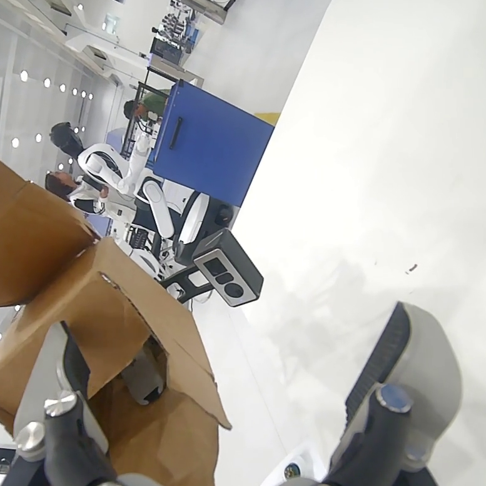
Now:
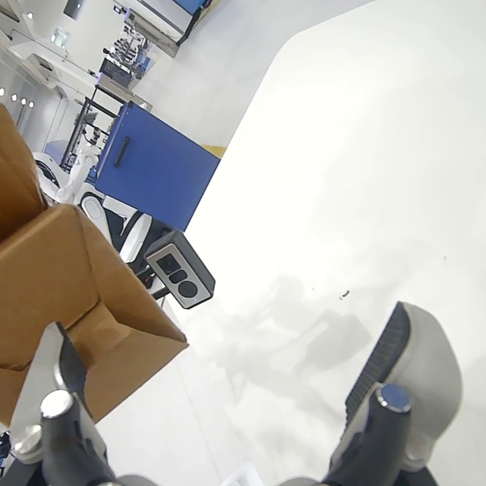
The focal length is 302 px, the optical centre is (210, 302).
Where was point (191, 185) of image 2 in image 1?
[246, 159]
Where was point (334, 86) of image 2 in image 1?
[397, 33]
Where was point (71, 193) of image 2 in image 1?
[131, 183]
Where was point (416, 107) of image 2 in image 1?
out of view
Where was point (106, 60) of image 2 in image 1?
[155, 39]
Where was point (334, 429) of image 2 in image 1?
hidden
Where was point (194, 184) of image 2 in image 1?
[250, 157]
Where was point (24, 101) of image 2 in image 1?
[84, 94]
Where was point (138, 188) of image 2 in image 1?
[194, 168]
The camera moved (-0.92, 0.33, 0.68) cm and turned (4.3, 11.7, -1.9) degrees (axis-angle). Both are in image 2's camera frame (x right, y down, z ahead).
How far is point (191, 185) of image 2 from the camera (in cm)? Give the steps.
In image 1: (246, 159)
Lens distortion: small
With the camera's turn undone = (246, 159) rotated by (-4.3, -11.7, 1.9) degrees = (188, 187)
Disparity in x = 188 − 191 = -3 px, too small to triangulate
Estimated depth ≈ 148.8 cm
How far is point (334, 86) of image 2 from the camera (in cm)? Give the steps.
In image 1: (397, 33)
Lens distortion: too large to triangulate
Estimated depth ≈ 42.7 cm
